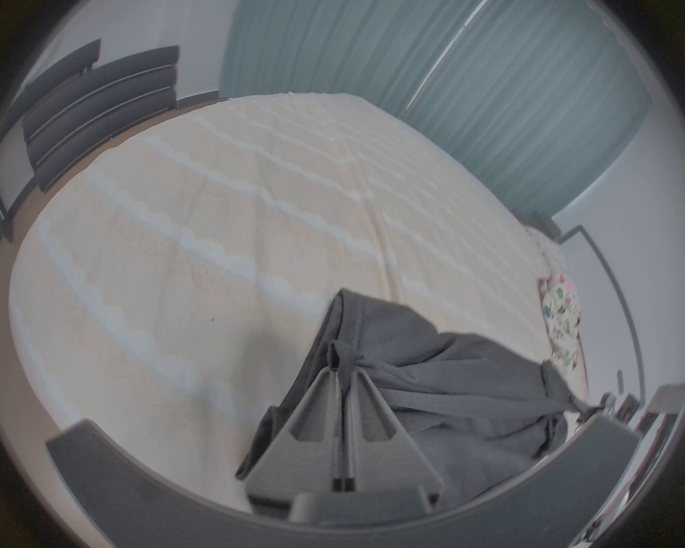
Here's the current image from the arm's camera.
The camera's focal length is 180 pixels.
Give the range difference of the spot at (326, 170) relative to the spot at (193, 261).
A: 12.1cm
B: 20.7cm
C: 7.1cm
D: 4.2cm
A
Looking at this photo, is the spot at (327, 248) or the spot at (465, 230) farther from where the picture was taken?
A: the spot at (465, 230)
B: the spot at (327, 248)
A
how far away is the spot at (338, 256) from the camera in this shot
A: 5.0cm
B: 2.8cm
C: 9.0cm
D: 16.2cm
D
